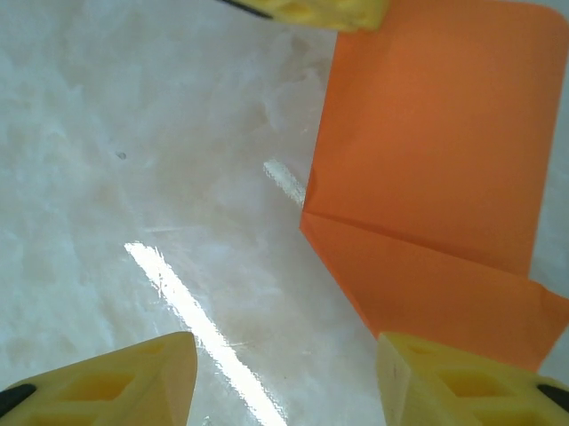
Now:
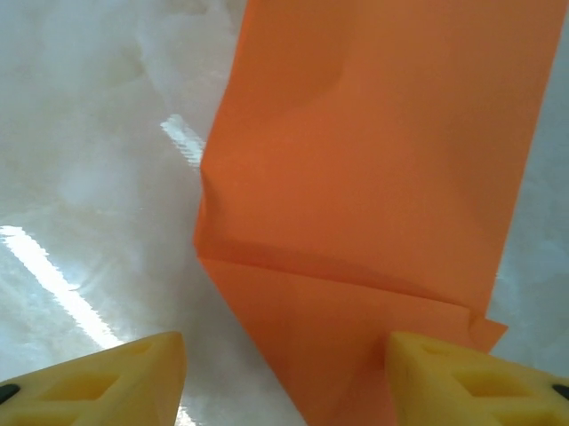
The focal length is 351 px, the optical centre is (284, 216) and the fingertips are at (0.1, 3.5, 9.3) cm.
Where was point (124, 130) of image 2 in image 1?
[255, 159]
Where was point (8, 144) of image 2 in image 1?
[188, 172]
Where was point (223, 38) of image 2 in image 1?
[316, 93]
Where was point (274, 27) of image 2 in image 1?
[349, 82]
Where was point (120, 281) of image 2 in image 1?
[253, 256]
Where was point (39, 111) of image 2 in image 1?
[205, 150]
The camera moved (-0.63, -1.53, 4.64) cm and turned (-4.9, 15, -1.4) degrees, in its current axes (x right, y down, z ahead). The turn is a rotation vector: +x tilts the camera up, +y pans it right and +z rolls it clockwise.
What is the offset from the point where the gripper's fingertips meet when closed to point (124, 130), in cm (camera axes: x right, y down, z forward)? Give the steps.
In image 1: (255, 159)
Lens distortion: small, but the parallax is too slight for a reliable depth
Depth ≈ 10.2 cm
Right of the camera = (x - centre x) * depth / focal length = (124 - 284) * 10.2 / 351 = -4.6 cm
Down from the camera = (y - centre y) * depth / focal length = (130 - 216) * 10.2 / 351 = -2.5 cm
Offset = (right, down, depth) - fingertips = (-4.6, -2.5, 10.2) - (0.1, 3.5, 9.3) = (-4.7, -6.0, 0.9) cm
Between the fingers? no
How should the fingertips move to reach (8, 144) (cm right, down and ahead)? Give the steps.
In image 1: (188, 172)
Lens distortion: small
With the camera's turn undone = (188, 172) rotated by (4.9, -15, 1.4) degrees = (78, 130)
Parallax in x = 78 - 8 = 70 px
Pixels from centre = 78 - 284 = -206 px
Depth = (focal length * move right - pixels from centre * move ahead) / parallax = (351 * (-0.63) - (-206) * 4.64) / 70 = (-221.13 - (-955.84)) / 70 = 734.71 / 70 = 10.5 cm
Right of the camera ≈ -8.4 cm
Down from the camera ≈ -2.2 cm
Offset = (right, down, depth) - fingertips = (-8.4, -2.2, 10.5) - (0.1, 3.5, 9.3) = (-8.5, -5.7, 1.2) cm
Between the fingers? no
